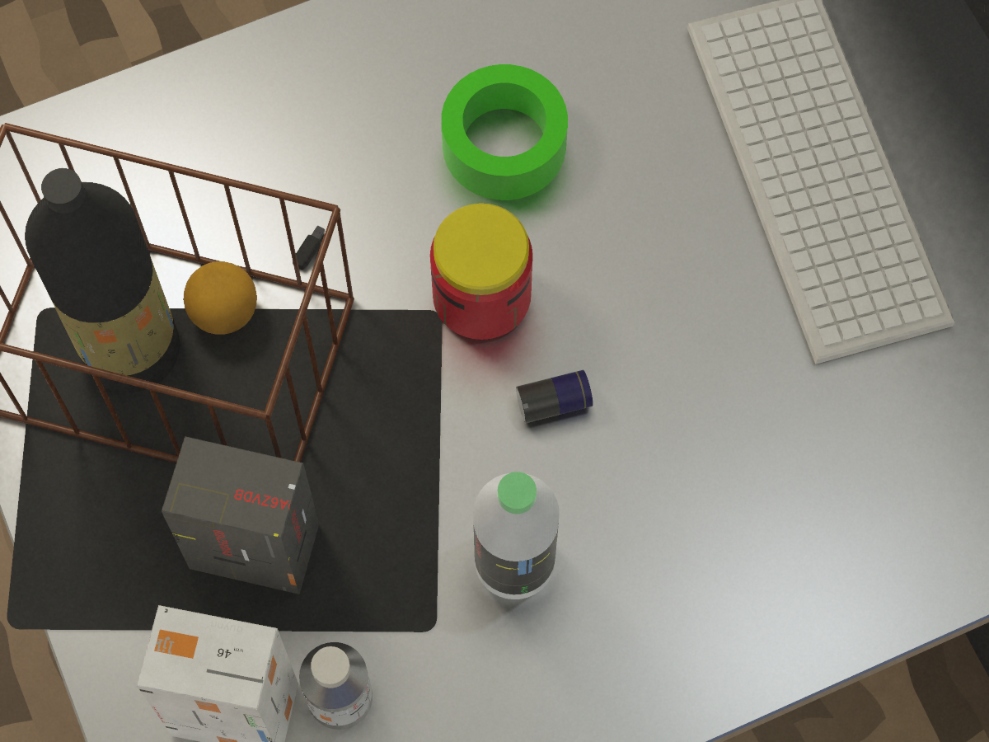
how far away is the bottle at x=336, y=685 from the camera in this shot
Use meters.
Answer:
about 1.6 meters
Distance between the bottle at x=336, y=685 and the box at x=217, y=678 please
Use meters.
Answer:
about 0.1 meters
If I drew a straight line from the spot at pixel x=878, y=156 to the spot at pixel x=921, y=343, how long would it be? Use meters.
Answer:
about 0.2 meters
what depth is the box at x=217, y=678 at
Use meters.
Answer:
about 1.5 meters
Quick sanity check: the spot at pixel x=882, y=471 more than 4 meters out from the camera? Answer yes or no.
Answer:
no
